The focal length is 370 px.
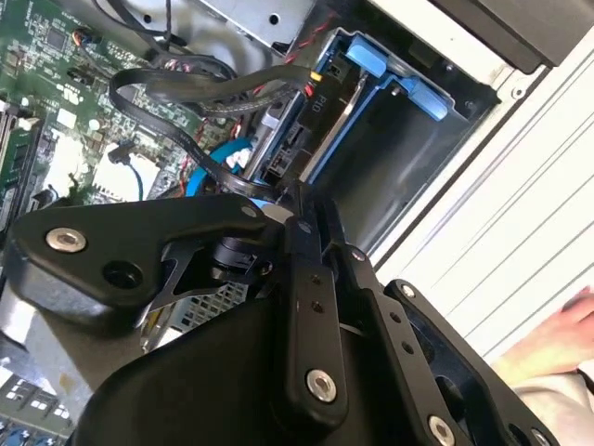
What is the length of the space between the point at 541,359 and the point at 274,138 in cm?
54.6

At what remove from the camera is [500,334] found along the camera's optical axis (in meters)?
0.407

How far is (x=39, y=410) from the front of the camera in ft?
1.041

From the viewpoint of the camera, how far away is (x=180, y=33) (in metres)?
0.273

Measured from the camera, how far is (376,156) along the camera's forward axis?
0.245 meters

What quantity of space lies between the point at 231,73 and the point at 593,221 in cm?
35.0

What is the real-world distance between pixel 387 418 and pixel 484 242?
32.5 cm

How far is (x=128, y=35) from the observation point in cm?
27.5

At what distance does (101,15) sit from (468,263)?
38.3cm

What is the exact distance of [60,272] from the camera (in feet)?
0.213

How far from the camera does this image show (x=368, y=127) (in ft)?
0.946

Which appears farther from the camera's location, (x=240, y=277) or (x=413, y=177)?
(x=413, y=177)

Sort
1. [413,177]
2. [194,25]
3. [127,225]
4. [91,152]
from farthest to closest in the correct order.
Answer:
[91,152] → [194,25] → [413,177] → [127,225]

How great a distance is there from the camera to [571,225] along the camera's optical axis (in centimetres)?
34.0

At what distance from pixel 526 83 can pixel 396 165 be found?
80 mm

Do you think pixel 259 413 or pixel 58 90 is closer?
pixel 259 413

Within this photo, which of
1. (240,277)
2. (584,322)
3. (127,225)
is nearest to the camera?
(127,225)

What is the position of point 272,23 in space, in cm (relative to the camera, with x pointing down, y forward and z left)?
(-10.4, 19.3, 1.2)

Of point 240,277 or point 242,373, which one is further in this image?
point 240,277

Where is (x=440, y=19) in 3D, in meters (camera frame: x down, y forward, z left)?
(-0.071, 0.127, -0.051)

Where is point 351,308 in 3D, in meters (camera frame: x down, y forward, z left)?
(0.024, 0.102, -0.015)

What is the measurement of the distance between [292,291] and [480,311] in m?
0.372

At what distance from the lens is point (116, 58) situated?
27.5 centimetres
